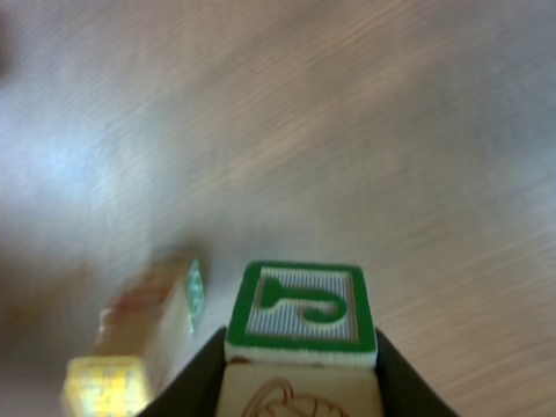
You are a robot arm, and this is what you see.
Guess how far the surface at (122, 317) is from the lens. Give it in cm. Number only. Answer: 17.8
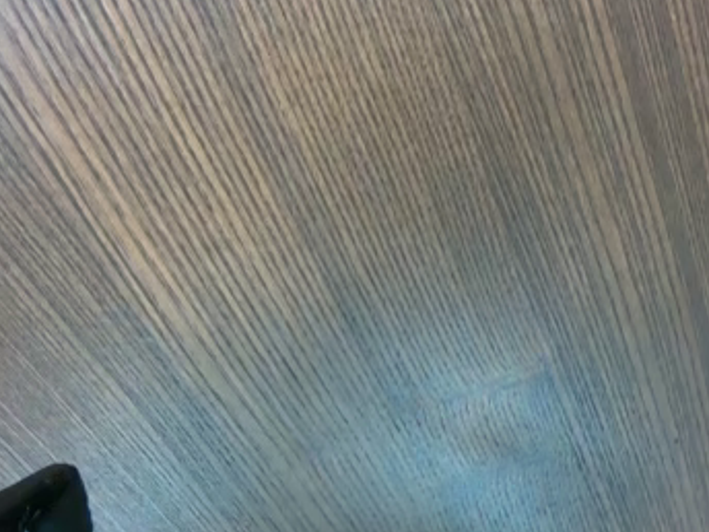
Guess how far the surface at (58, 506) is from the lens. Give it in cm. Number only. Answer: 9.2
